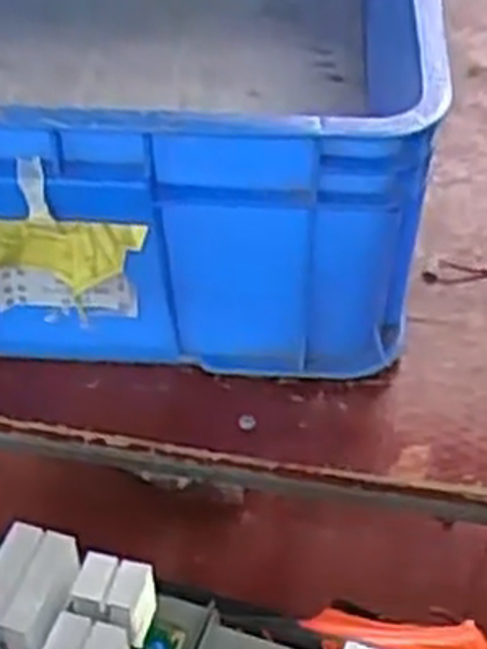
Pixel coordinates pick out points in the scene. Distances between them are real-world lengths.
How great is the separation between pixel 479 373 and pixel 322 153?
8.54 inches

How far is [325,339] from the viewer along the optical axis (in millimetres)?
731

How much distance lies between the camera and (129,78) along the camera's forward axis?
95.7 centimetres

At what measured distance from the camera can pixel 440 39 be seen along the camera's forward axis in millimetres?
658

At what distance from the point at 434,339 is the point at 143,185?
0.806 feet

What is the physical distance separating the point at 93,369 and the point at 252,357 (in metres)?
0.105

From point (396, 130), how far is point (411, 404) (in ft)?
0.645

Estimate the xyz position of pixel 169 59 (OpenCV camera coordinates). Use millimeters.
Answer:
(-62, -221, 967)

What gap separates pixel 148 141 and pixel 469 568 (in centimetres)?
69.7

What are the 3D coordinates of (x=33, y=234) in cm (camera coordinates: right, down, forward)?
(-12.2, -5.2, 66.4)

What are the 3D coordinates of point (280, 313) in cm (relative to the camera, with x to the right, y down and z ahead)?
(2.3, -0.6, 71.3)

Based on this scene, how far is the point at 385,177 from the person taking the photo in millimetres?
635

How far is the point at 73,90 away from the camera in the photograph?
95.6 cm

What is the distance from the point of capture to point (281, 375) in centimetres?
73.7

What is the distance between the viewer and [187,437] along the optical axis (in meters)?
0.710

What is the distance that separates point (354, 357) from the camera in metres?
0.744

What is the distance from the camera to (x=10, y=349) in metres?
0.750
